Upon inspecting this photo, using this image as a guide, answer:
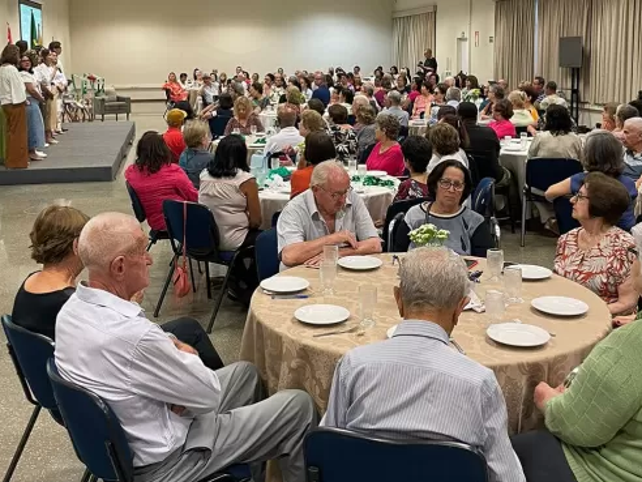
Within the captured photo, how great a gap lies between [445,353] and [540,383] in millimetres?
753

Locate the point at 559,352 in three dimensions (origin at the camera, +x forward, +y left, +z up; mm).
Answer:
(2611, -789, -368)

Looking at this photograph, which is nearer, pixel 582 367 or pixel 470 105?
pixel 582 367

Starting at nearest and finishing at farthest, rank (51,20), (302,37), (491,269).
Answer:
(491,269)
(51,20)
(302,37)

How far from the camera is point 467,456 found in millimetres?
1843

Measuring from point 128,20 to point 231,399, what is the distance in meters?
25.6

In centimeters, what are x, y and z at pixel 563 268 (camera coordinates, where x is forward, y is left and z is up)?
(374, -115, -13)

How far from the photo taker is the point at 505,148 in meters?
8.26

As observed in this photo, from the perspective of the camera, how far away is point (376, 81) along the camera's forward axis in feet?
55.3

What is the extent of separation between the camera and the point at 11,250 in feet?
23.4

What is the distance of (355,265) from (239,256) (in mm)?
1879

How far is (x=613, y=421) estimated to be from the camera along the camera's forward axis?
208 centimetres

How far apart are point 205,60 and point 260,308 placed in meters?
25.1

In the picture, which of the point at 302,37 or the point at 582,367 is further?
the point at 302,37

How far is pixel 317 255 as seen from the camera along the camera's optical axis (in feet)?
12.7

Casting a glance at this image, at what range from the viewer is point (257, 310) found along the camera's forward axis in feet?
9.98

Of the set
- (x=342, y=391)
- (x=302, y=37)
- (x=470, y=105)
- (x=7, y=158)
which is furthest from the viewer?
(x=302, y=37)

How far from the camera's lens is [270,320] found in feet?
9.61

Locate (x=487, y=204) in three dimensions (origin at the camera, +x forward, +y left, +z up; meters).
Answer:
(5.67, -1.20, 0.26)

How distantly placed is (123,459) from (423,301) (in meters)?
0.97

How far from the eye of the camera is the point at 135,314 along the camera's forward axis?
2245 mm

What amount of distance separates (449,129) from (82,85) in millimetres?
18235

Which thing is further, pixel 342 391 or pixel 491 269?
pixel 491 269
